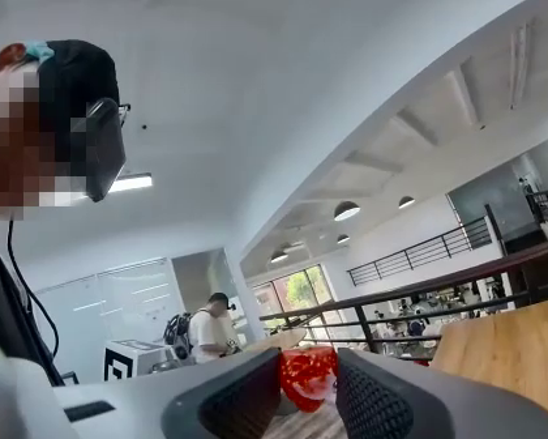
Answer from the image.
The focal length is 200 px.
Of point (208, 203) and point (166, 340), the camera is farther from point (208, 203).
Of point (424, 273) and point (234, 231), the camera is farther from point (424, 273).
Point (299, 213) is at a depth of 4.3 meters.
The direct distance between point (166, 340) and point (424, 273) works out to 5.0 meters.
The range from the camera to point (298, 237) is 4.9 meters.
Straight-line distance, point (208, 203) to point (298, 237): 2.8 meters.
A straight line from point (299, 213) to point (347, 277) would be 2.7 meters long.
